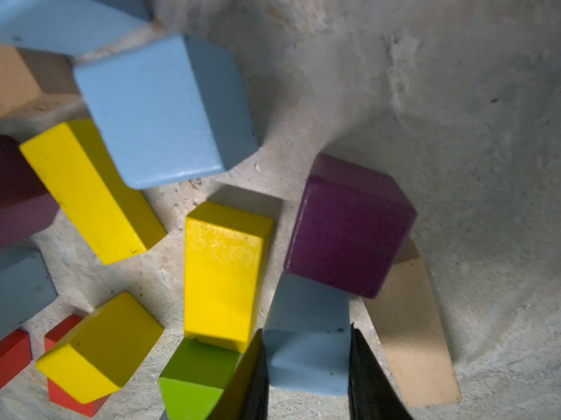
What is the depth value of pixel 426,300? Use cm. 8.1 cm
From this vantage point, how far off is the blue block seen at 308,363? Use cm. 8.1 cm
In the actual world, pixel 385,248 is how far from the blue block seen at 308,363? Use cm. 4.8 cm
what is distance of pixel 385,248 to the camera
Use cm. 6.1 cm
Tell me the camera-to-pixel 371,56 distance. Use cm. 6.9 cm
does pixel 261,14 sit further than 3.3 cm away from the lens yes
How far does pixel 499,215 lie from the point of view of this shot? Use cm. 7.8 cm
